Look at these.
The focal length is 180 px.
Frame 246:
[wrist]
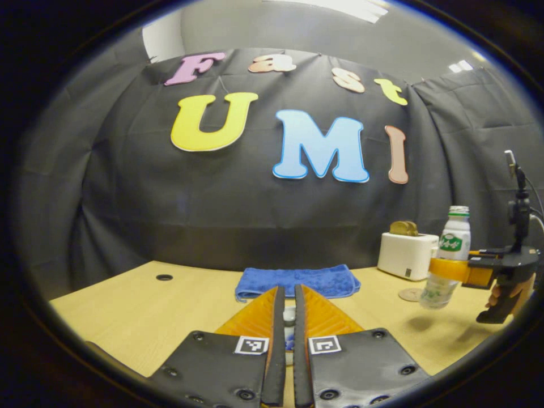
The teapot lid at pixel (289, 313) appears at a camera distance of 8.4 cm.
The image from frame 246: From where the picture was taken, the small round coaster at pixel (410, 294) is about 32.2 cm away.
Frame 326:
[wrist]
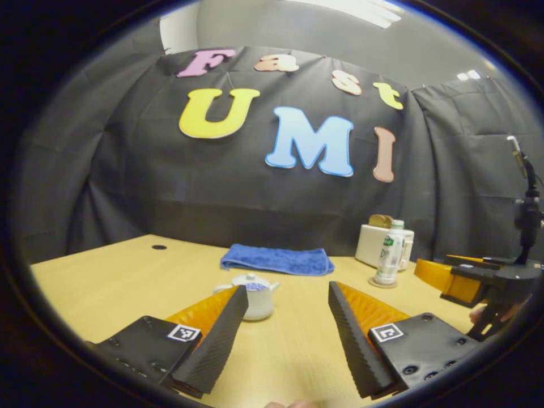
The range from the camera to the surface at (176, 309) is 23.1 cm.
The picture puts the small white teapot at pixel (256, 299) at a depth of 24.1 cm.
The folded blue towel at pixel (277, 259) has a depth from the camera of 53.1 cm.
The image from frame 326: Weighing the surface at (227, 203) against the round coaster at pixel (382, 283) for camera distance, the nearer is the round coaster at pixel (382, 283).
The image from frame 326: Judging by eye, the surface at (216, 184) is 68.6 cm from the camera.
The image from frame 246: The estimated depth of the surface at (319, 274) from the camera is 51.0 cm.
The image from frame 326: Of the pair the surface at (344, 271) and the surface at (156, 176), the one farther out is the surface at (156, 176).
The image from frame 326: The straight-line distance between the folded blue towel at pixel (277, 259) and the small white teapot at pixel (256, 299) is 29.5 cm.
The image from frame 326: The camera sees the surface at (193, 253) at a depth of 57.3 cm.
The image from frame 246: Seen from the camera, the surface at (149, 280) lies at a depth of 42.6 cm.
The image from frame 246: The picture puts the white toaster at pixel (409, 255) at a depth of 43.4 cm.
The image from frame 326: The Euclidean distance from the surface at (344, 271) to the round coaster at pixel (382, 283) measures 14.8 cm.
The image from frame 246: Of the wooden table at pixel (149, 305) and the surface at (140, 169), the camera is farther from the surface at (140, 169).
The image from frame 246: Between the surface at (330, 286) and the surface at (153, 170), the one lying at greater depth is the surface at (153, 170).
